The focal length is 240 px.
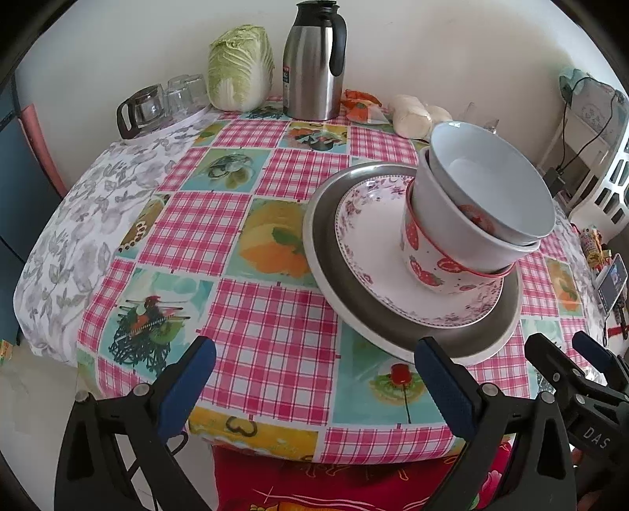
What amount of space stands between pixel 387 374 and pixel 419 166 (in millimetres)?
170

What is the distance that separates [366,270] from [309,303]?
62mm

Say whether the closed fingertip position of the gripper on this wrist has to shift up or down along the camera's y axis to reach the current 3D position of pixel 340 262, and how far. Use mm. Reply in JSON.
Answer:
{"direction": "up", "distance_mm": 40}

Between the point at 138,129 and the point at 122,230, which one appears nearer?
the point at 122,230

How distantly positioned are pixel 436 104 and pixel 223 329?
72.8 cm

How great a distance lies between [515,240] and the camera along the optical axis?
107 millimetres

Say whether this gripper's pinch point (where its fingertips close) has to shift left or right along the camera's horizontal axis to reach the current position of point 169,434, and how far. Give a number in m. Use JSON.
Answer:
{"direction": "left", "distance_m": 0.047}

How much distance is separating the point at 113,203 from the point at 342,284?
0.398 meters

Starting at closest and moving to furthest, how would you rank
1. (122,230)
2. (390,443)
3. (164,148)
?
(390,443) → (122,230) → (164,148)

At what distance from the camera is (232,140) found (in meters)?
0.375

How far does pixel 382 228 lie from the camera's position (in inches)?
9.44

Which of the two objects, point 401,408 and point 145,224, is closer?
point 401,408

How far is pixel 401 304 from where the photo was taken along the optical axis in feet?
0.617

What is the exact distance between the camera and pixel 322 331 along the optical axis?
8.36 inches

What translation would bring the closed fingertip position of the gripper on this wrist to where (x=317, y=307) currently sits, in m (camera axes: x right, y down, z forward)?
(0.003, 0.001, 0.094)

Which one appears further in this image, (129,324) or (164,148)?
(164,148)

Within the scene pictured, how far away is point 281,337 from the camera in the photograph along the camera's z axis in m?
0.207

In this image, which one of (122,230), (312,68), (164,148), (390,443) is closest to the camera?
(390,443)

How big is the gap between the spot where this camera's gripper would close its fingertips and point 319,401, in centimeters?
8.7

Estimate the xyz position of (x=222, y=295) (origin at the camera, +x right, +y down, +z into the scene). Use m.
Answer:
(-0.090, 0.025, 0.227)

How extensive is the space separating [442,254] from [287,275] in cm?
14.8

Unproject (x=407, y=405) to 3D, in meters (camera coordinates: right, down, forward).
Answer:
(0.082, 0.118, 0.176)

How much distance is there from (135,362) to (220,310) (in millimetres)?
107

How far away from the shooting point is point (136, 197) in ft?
0.976

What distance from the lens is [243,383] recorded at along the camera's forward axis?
0.590ft

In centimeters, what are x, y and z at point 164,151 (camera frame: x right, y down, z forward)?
(-29.6, -23.6, 36.8)

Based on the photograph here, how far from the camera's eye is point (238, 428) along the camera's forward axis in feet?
0.530
